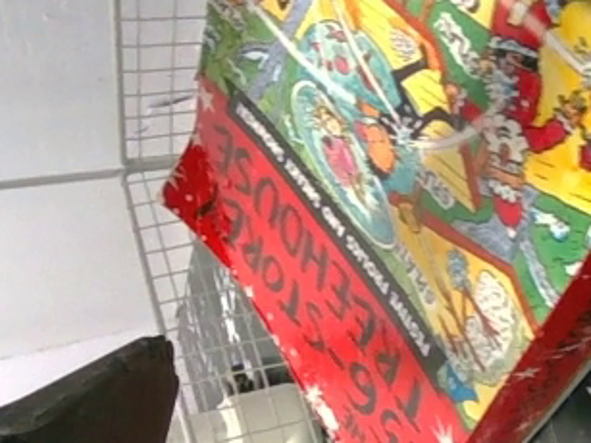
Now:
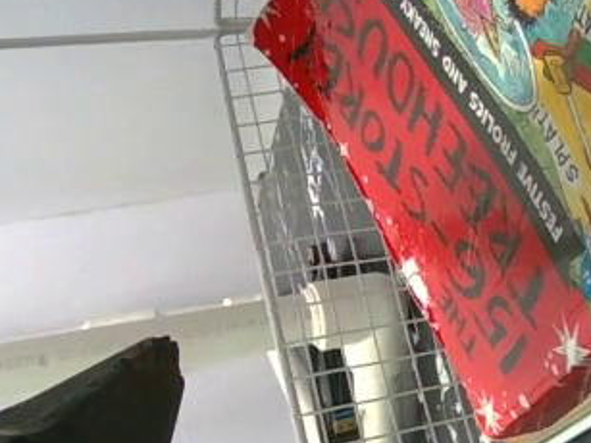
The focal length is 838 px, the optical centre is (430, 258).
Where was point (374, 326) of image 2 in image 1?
[284, 424]
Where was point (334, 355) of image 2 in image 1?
out of view
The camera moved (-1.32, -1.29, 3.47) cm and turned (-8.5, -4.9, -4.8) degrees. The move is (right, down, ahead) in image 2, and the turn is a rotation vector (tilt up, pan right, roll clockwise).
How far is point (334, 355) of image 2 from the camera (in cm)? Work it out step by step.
Match in image 1: out of view, so can't triangulate
Estimated depth ≈ 43.0 cm
